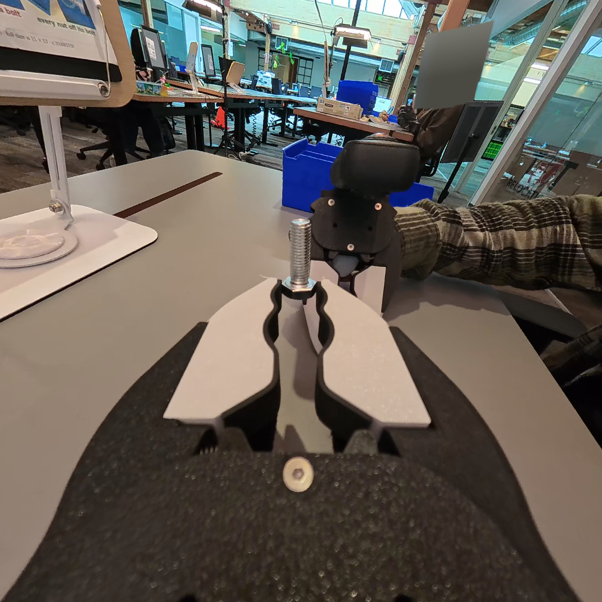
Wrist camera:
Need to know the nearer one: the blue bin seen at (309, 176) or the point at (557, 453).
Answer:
the point at (557, 453)
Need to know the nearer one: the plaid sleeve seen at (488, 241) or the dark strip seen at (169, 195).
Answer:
the plaid sleeve
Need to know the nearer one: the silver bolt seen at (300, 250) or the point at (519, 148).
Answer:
the silver bolt seen at (300, 250)
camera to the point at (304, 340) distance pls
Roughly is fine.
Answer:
about 25 cm
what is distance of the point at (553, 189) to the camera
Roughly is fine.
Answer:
about 265 cm
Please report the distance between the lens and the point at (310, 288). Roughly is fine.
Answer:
about 13 cm
